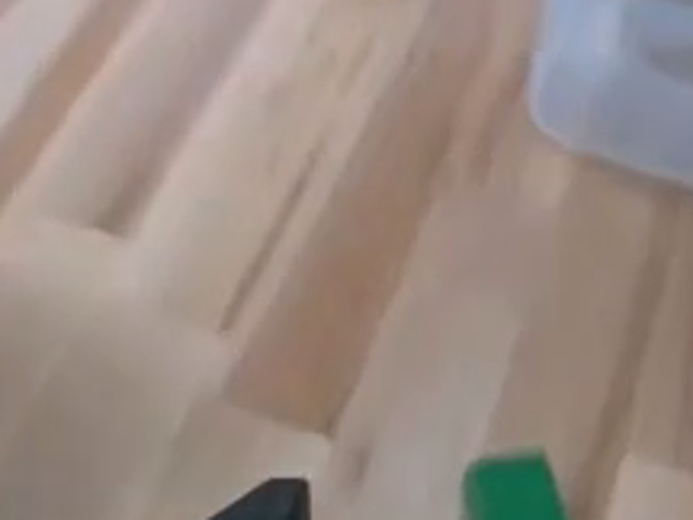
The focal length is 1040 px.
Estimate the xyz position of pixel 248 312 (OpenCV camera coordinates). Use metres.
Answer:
(-0.031, 0.018, 0.345)

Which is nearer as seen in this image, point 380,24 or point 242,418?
point 242,418

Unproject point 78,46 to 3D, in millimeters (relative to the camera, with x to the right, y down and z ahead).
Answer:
(-99, -79, 408)

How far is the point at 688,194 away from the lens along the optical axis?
0.387 m

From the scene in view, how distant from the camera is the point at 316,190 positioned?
0.376 m

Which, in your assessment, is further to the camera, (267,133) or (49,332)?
(267,133)

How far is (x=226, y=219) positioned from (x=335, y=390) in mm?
75

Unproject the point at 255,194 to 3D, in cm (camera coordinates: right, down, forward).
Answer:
(-3.1, -2.2, 37.4)

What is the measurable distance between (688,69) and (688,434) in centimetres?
12.1

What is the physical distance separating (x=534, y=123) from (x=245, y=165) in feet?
0.367

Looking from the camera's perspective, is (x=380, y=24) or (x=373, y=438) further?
(x=380, y=24)

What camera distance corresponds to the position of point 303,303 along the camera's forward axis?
0.349 meters

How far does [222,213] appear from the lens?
36.8 centimetres

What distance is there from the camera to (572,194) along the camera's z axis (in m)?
0.384

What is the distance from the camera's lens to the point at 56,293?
0.345m

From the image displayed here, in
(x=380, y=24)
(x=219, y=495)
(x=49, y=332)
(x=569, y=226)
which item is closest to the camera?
(x=219, y=495)

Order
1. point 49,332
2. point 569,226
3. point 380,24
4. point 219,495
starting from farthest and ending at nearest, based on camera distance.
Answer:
point 380,24
point 569,226
point 49,332
point 219,495

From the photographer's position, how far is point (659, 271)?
366mm

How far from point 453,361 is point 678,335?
80 millimetres

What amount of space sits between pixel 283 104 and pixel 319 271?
0.076m

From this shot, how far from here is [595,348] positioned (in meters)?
0.346

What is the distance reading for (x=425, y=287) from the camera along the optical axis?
355 mm

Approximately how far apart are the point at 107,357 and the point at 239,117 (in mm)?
109
